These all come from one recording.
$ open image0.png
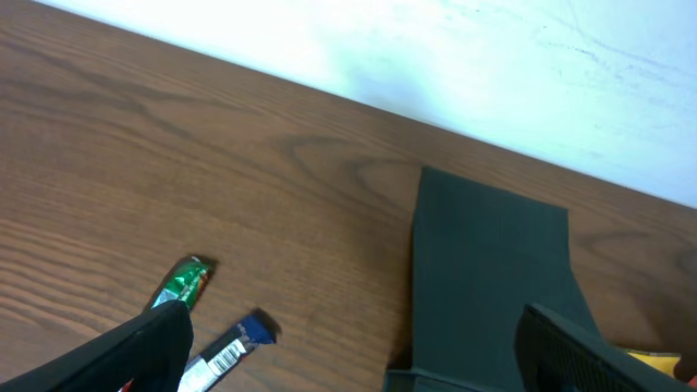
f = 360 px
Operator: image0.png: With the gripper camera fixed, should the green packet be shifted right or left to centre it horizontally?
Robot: Right.
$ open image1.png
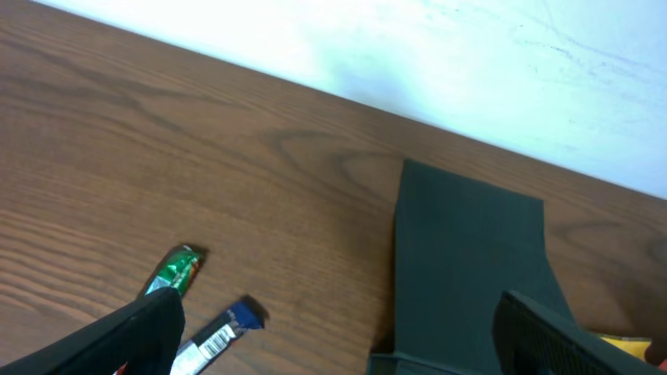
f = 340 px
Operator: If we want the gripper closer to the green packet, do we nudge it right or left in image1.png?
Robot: Left.
